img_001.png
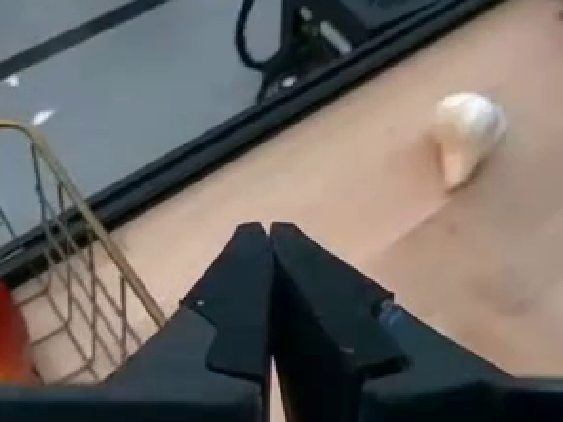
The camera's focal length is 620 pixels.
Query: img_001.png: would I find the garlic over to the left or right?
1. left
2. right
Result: 2.
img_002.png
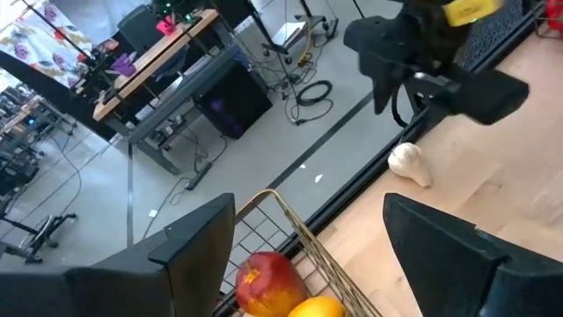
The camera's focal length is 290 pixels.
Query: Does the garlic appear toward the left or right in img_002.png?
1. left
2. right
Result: 2.
